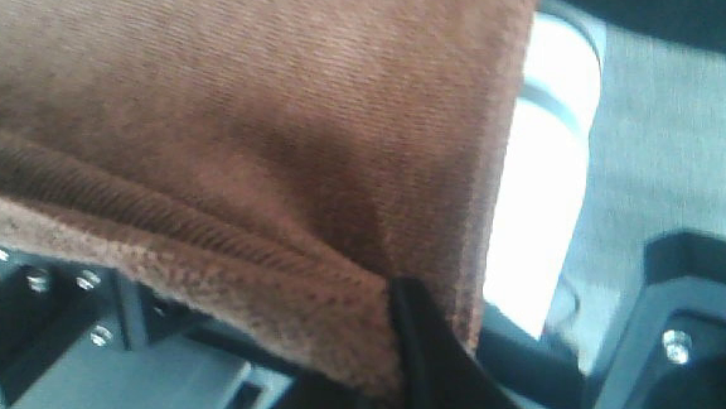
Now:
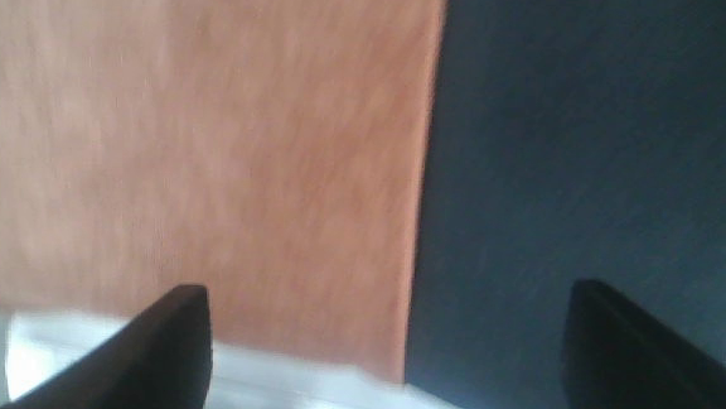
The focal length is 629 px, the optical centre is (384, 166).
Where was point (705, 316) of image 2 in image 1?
out of view
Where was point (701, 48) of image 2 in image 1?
out of view
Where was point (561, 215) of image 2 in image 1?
out of view
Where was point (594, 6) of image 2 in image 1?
out of view
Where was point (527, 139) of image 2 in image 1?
out of view
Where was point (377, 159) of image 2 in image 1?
out of view
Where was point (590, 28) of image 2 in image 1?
out of view
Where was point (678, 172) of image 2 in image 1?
out of view
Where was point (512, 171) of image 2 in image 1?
out of view
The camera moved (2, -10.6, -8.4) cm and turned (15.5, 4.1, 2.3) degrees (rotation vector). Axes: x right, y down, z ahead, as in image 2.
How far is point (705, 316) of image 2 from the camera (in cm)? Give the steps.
In image 1: out of view, so can't triangulate
Depth by eye ≈ 24.8 cm
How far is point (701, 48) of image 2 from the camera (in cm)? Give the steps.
In image 1: out of view, so can't triangulate
Depth by eye ≈ 22.1 cm
